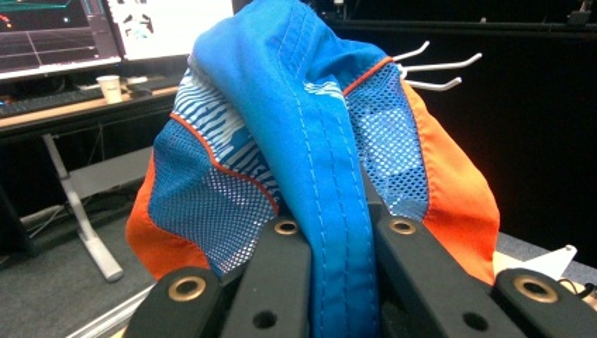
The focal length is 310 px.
1. Which lies at a shorter distance from the camera: the point at column 552, row 166 or the point at column 368, row 252?
Of the point at column 552, row 166 and the point at column 368, row 252, nearest the camera position is the point at column 368, row 252.
2. Please report the distance between the lens and the lit monitor at column 57, row 33.
Relative to the camera, the lit monitor at column 57, row 33 sits at a depth of 119.1 cm.
3. When you look at this photo, can you tell me which of the two, the point at column 562, row 189 or the point at column 213, row 138, is positioned farther away from the camera that took it?
Out of the point at column 562, row 189 and the point at column 213, row 138, the one further from the camera is the point at column 562, row 189.
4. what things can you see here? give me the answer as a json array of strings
["blue and orange fabric item with mesh panels", "monitors", "keyboard", "cup", "desk", "white prongs"]
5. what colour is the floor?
grey
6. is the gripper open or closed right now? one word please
closed
7. What's the depth to the paper cup at column 110, row 88?
Measured from the camera, the paper cup at column 110, row 88 is 110.1 cm away.
